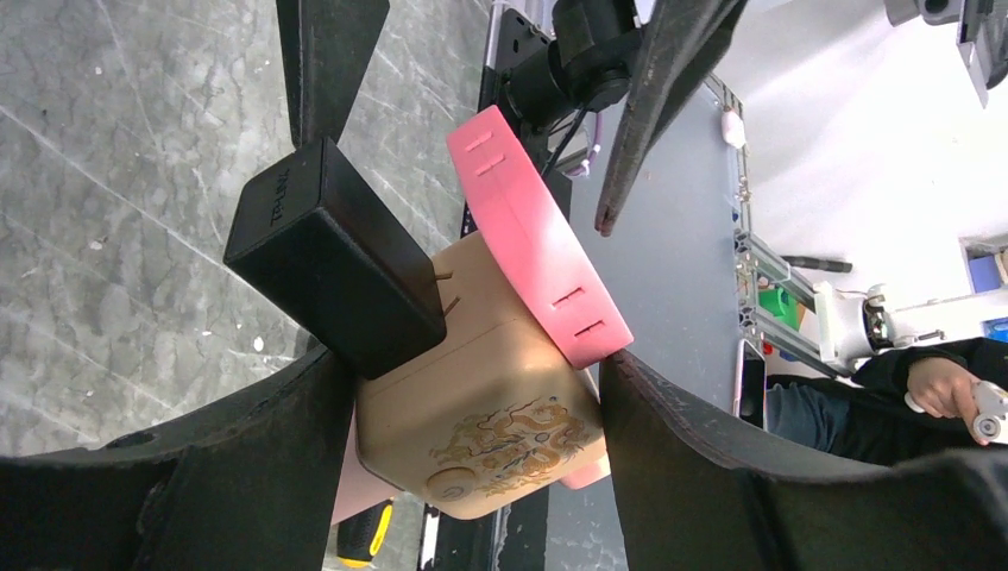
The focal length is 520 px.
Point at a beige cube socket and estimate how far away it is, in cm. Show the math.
Position in the image: (480, 416)
Opposite edges: (371, 470), (546, 335)
Size in the image = √((546 − 371)² + (470 − 335)²) = 221 px
Physical size ≈ 5.4 cm
Distance from the camera = focal length × physical size / size in the image = 520 × 5.4 / 221 = 12.7 cm
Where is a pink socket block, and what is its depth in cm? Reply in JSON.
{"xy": [536, 250], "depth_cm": 10.5}
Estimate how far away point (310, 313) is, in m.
0.113
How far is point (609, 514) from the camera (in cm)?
47.5
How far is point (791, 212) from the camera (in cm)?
164.2
